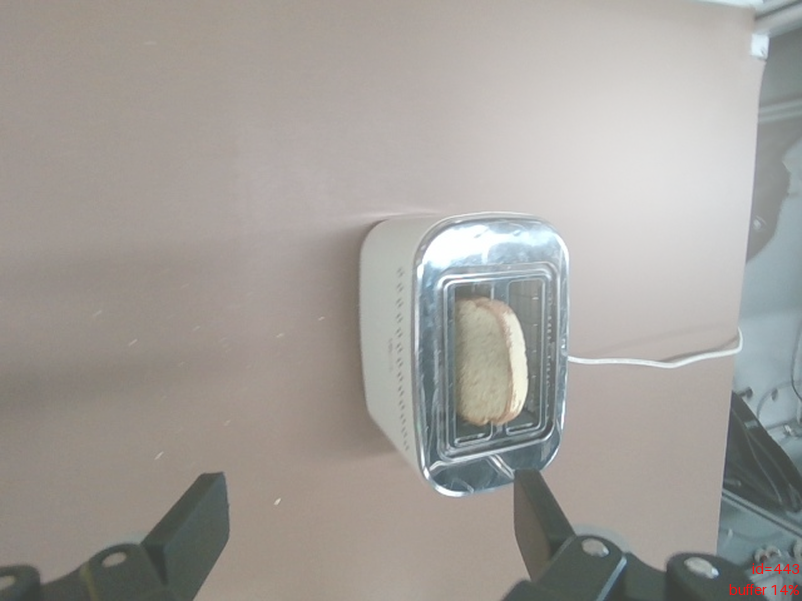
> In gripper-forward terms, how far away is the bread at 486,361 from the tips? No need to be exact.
23 centimeters.
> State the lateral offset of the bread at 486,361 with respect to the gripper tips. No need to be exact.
8 centimeters right, approximately.
